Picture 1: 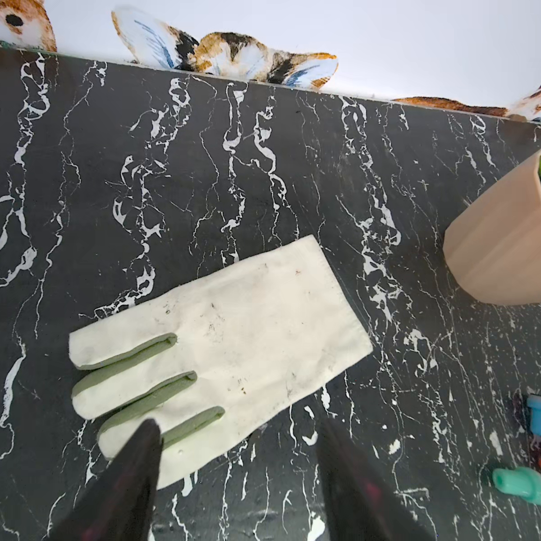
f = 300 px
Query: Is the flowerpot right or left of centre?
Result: Right
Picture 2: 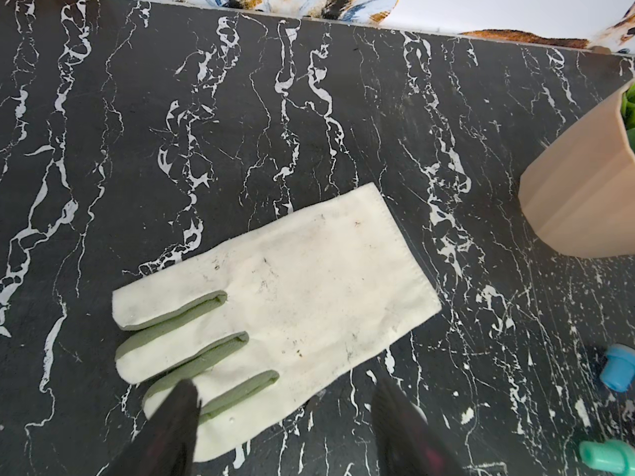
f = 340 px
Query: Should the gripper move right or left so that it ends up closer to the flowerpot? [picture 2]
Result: Right
